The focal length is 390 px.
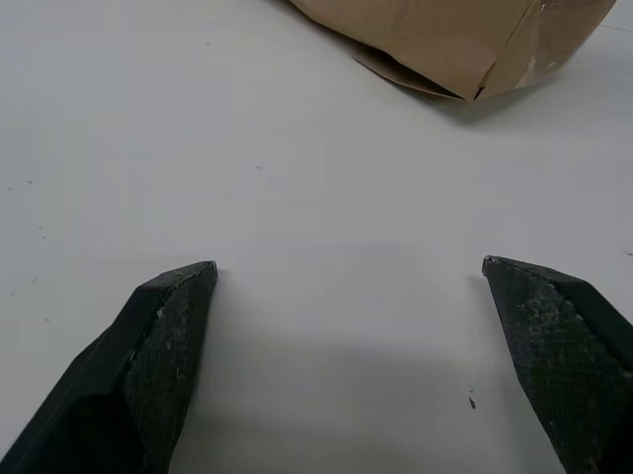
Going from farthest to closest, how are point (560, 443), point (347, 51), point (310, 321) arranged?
point (347, 51) > point (310, 321) > point (560, 443)

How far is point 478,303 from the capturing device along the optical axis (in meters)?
0.106

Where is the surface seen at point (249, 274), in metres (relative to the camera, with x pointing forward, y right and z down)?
(0.107, -0.018, 0.010)

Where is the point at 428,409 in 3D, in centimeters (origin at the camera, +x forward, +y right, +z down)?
(8.9, 2.6, 3.9)

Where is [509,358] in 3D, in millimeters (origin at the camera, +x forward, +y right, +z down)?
(98, 48, 30)

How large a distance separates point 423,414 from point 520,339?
2.7 cm

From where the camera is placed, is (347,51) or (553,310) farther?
(347,51)

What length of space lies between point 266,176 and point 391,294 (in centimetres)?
5.6

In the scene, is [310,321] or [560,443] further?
[310,321]

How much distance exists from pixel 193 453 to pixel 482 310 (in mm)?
78

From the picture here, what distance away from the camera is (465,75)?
14.6cm

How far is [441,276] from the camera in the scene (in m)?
0.110

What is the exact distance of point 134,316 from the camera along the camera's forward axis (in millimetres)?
68

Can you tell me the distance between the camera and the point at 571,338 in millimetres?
69

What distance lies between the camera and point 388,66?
189 millimetres

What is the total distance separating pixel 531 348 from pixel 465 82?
0.344 feet

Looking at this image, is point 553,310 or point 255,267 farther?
point 255,267

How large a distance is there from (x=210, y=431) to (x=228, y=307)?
1.16 inches

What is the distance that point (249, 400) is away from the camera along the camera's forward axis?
0.088 m

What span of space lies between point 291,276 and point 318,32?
0.501 feet

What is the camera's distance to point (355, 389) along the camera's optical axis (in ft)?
0.299

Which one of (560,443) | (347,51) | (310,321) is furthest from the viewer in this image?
(347,51)

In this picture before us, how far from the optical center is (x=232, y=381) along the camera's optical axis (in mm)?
90
